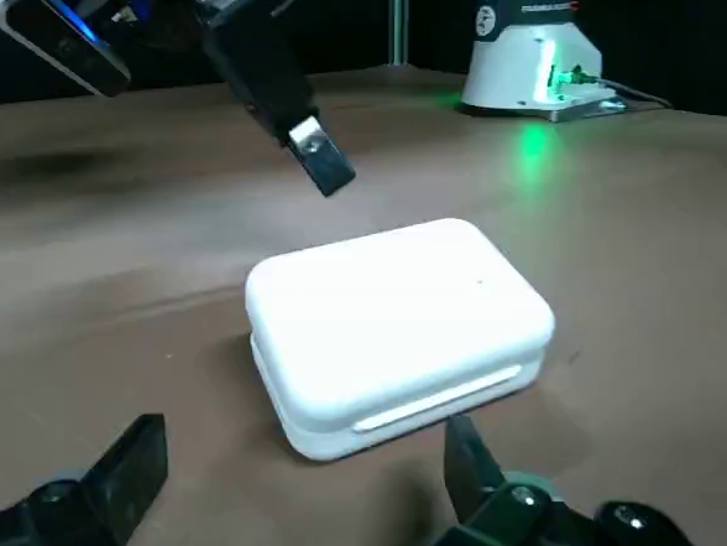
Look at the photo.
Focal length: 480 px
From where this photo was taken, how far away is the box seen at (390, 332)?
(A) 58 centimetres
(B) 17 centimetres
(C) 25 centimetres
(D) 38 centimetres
B
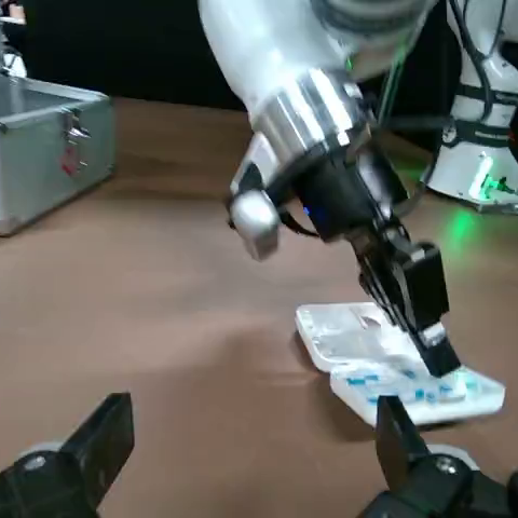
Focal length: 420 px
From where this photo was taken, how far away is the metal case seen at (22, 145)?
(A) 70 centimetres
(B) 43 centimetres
B
